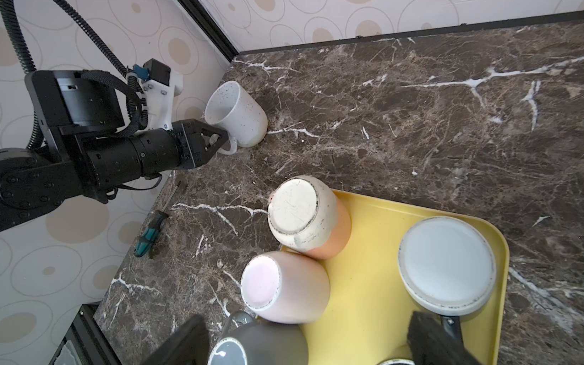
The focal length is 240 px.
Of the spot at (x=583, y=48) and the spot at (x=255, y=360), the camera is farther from the spot at (x=583, y=48).
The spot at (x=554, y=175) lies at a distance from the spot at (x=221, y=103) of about 20.2 inches.
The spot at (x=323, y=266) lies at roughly 13.0 inches from the camera.
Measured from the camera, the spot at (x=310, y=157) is 16.7 inches away.
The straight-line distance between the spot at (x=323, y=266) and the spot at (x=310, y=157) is 7.0 inches.
